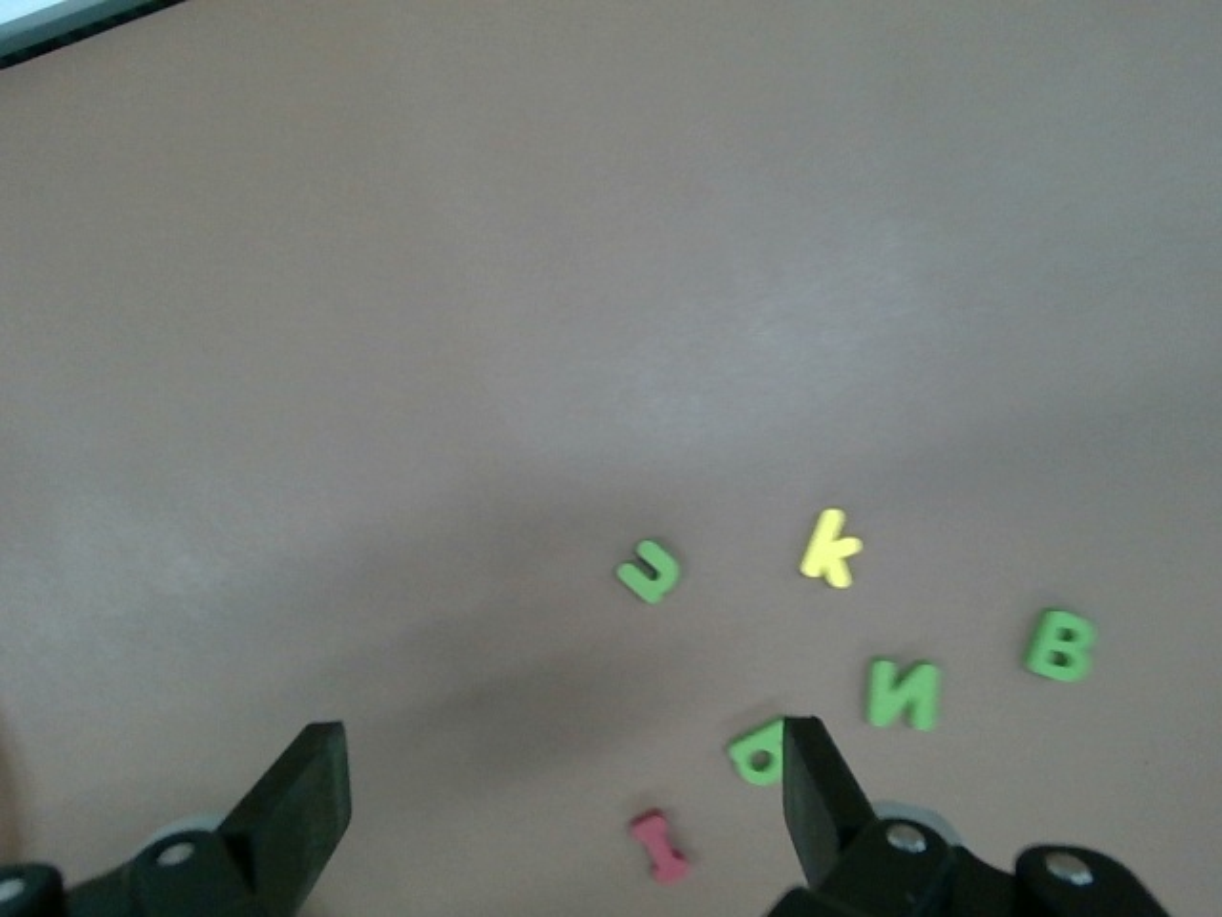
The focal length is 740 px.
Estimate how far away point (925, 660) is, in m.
0.35
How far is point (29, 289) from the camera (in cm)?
36.1
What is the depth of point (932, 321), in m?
0.35
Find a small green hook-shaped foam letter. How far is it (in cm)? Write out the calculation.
Pixel: (655, 581)
Opposite edges: (634, 591), (666, 553)
Apparent size = √((666 − 634)² + (591 − 553)²) = 50 px
Real size ≈ 2.4 cm
Depth = focal length × real size / apparent size = 740 × 2.4 / 50 = 35.5 cm
